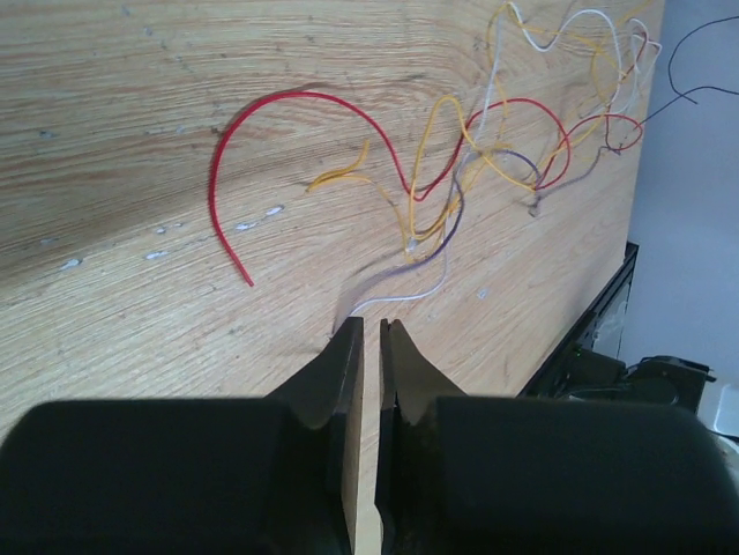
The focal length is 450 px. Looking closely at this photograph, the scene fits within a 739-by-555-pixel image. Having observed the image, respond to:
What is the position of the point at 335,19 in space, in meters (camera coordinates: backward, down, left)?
(-0.195, -0.113, 0.015)

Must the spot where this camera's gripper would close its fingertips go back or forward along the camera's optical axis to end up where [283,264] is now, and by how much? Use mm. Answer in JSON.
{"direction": "forward", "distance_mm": 58}

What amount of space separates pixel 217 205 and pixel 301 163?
0.045 metres

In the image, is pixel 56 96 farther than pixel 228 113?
No

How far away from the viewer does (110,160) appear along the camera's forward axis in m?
0.144

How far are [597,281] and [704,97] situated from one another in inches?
11.66

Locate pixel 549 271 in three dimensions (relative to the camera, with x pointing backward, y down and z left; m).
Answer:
(-0.474, -0.008, -0.188)

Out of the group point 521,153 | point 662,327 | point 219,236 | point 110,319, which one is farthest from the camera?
point 662,327

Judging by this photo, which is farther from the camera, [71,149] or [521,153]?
[521,153]

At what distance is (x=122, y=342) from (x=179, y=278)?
3.0 cm

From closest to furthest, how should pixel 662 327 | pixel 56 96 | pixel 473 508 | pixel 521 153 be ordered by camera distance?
pixel 473 508 → pixel 56 96 → pixel 521 153 → pixel 662 327

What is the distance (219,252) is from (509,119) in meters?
0.247

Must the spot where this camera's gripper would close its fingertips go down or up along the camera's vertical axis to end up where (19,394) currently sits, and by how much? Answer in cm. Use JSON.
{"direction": "down", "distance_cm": 1.9}

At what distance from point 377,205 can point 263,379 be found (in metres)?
0.108

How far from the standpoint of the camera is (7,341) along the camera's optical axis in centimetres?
13.5

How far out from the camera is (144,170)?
15.3cm

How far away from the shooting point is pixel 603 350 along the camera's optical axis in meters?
0.738

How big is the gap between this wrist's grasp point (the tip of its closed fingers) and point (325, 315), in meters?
0.088

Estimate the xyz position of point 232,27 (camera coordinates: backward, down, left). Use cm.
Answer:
(-16.3, -9.1, 5.0)

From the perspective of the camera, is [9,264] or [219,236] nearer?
[9,264]

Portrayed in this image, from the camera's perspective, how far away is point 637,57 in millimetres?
523

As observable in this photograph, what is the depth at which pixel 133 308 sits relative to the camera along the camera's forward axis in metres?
0.161

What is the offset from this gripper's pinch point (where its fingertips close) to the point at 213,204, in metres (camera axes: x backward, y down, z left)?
(-0.023, -0.046, 0.054)

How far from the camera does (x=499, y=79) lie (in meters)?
0.308

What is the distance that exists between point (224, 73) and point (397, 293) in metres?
0.159

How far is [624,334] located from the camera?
856 millimetres

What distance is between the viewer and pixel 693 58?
2.018 feet
